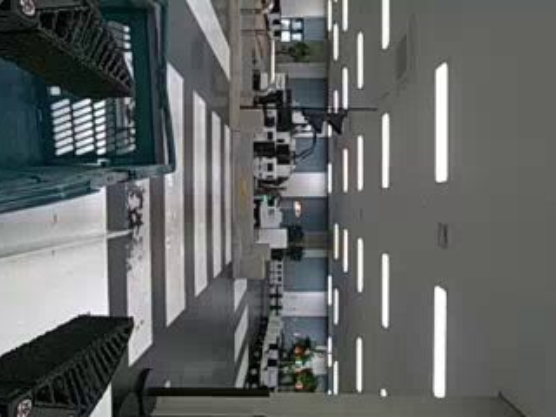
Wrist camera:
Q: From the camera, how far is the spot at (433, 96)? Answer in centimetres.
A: Depth: 437.3 cm.
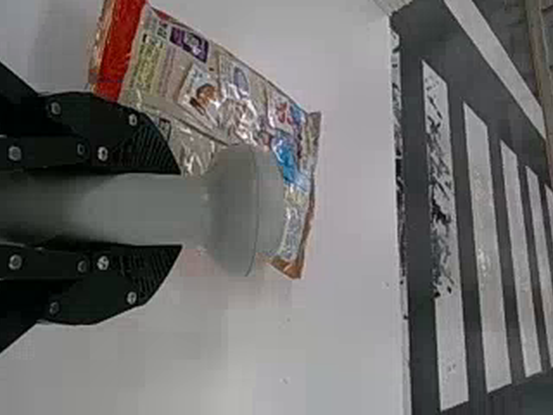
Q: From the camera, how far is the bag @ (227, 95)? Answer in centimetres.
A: Depth: 29.7 cm.
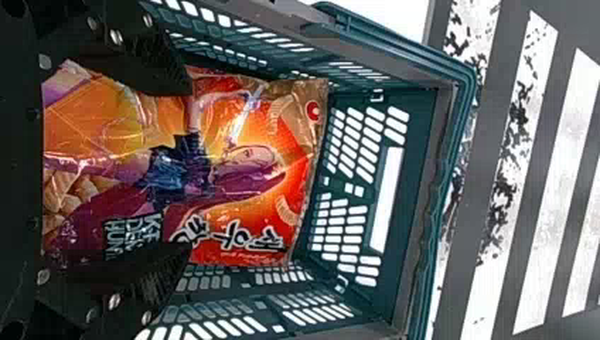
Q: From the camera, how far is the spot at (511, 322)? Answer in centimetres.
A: Depth: 237.7 cm.
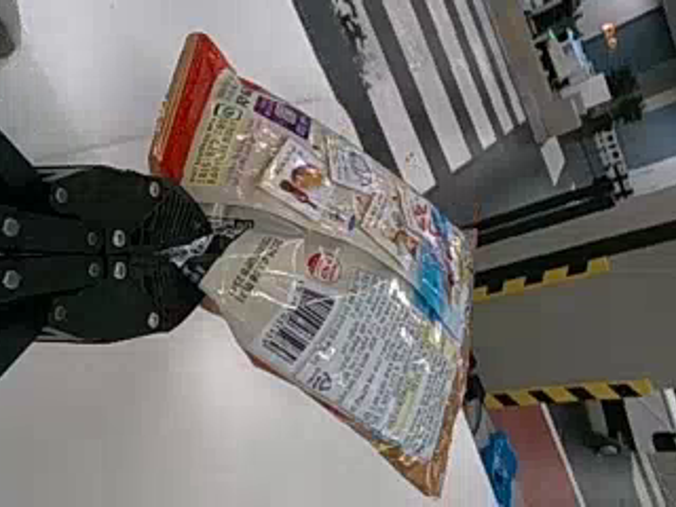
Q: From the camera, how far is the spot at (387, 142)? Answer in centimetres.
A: Depth: 236.1 cm.
